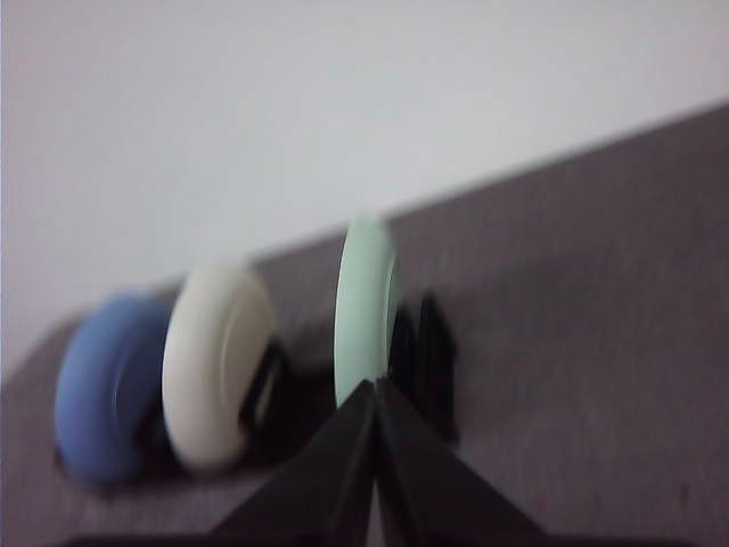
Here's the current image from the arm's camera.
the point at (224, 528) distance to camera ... 0.068 m
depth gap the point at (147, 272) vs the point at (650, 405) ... 0.573 m
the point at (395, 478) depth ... 0.085 m
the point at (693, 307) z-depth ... 0.432 m
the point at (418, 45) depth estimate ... 0.671 m
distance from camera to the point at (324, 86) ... 0.716 m
